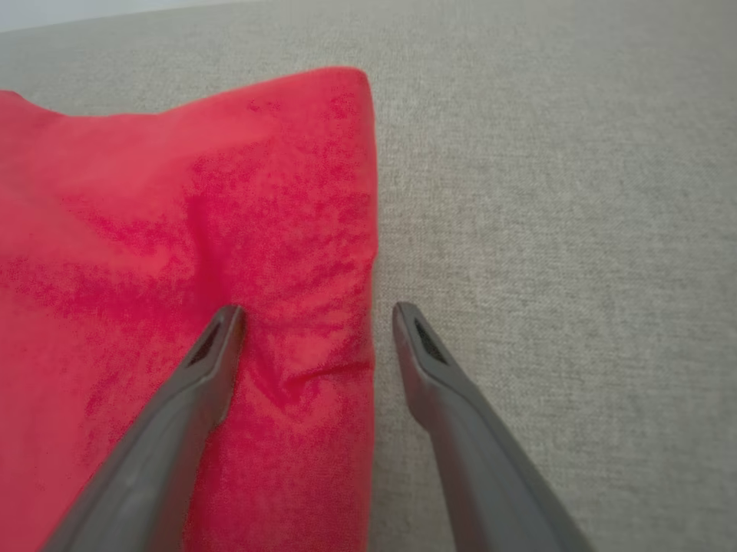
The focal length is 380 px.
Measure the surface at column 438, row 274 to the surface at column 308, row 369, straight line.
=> About 54 mm.
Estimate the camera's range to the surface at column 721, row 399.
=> About 102 mm.
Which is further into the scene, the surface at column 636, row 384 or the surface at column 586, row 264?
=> The surface at column 586, row 264.
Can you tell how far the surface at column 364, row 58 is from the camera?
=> About 208 mm.
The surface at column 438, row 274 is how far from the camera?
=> About 126 mm.
